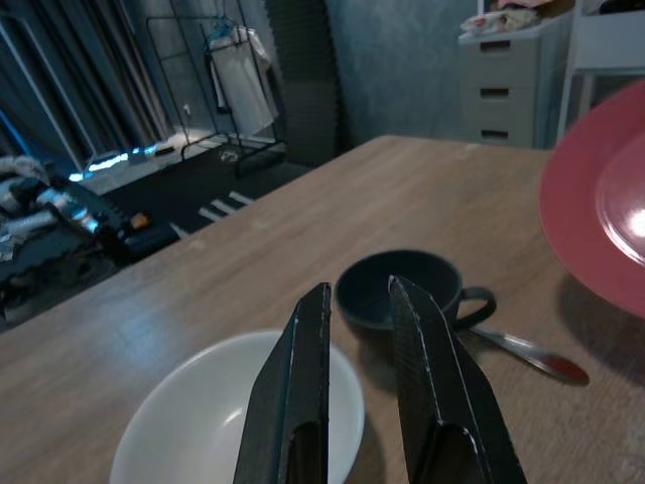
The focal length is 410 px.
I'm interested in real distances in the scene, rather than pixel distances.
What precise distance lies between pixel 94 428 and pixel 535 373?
1.153 feet

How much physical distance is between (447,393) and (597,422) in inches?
9.98

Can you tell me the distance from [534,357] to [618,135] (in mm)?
189

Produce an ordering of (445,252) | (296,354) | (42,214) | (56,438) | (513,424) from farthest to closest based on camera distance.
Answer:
(42,214), (445,252), (56,438), (513,424), (296,354)

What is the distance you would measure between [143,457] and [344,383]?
0.141 m

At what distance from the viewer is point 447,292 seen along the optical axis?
326 mm

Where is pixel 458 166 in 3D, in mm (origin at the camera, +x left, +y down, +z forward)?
(-203, -111, 652)

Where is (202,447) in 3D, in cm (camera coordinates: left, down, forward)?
(8.9, 14.7, 28.5)

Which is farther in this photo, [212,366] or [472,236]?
[472,236]

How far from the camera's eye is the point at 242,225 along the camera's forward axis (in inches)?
24.63

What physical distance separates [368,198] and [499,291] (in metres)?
0.288

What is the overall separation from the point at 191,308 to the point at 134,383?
0.107 m

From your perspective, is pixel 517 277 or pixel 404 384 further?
pixel 517 277

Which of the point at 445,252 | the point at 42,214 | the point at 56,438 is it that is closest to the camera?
the point at 56,438

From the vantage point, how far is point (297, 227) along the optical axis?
0.585 meters

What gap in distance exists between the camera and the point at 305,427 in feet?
0.213

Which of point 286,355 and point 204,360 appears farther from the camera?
point 204,360

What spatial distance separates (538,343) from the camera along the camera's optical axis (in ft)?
1.041

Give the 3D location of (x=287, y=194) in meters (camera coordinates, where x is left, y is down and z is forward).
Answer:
(0.071, -0.073, 0.701)

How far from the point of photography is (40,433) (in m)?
0.344

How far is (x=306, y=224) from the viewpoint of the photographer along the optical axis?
1.921ft

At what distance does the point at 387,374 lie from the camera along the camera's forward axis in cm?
32.5

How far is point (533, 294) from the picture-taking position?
36.4cm
